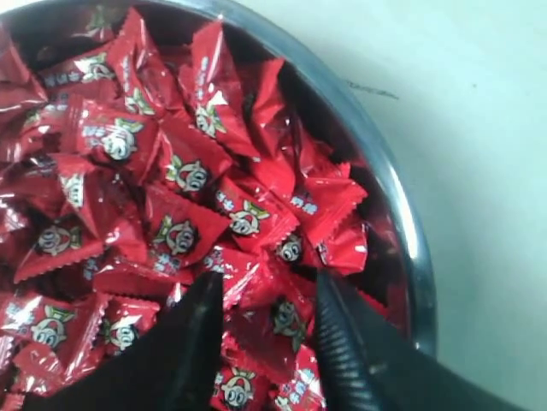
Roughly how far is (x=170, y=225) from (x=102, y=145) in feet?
0.116

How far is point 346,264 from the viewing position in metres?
0.150

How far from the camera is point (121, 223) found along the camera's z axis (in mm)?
143

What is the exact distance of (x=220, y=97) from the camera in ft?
0.433

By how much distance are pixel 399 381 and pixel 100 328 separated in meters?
0.131

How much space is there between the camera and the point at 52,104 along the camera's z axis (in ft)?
0.514

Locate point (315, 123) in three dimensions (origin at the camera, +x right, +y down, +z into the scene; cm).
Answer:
(1.5, -2.2, 14.6)

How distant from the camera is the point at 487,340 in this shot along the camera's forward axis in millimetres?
164

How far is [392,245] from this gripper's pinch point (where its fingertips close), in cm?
4.5

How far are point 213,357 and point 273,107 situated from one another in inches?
2.99

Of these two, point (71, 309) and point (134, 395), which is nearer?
point (134, 395)

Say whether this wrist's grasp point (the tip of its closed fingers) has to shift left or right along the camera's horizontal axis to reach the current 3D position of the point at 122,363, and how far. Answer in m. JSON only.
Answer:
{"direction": "left", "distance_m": 0.025}

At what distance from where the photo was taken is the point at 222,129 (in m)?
0.136

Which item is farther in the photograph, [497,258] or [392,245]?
[497,258]

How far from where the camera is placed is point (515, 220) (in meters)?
0.161

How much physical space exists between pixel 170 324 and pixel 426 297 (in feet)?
0.267

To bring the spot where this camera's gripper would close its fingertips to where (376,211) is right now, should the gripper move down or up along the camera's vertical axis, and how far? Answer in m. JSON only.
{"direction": "up", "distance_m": 0.024}

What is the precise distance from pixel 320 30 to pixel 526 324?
0.139m

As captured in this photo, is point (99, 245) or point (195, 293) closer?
point (195, 293)

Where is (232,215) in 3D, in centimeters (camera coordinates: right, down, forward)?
(-1.5, 1.0, 15.5)

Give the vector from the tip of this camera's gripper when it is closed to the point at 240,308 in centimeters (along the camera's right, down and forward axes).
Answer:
(-1.1, 1.3, 3.7)

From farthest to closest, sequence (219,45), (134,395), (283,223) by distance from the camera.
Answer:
(283,223) → (219,45) → (134,395)

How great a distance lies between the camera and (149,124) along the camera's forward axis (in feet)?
0.479

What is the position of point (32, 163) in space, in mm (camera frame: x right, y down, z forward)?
(-91, -9, 161)

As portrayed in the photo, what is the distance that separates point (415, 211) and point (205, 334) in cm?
7.5

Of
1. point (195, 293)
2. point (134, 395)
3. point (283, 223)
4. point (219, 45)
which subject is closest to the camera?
point (134, 395)

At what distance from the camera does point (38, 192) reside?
0.151 meters
